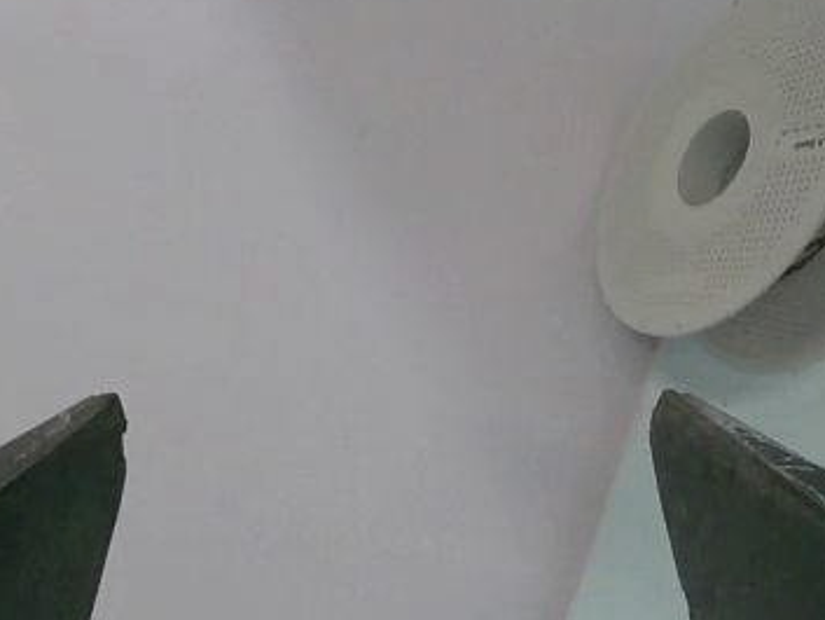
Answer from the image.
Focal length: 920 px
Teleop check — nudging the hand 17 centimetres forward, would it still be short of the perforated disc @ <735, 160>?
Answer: Yep
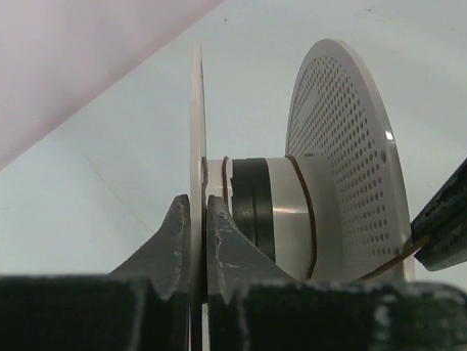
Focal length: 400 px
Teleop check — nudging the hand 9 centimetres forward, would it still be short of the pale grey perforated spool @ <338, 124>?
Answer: Nope
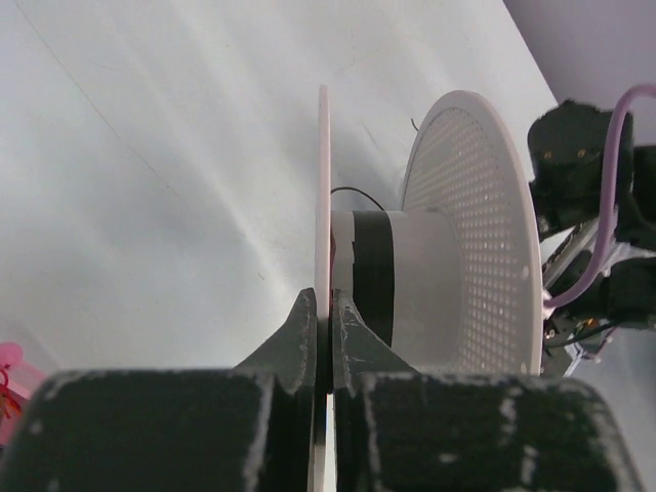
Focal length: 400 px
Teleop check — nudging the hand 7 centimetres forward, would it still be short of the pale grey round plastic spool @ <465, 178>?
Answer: Nope
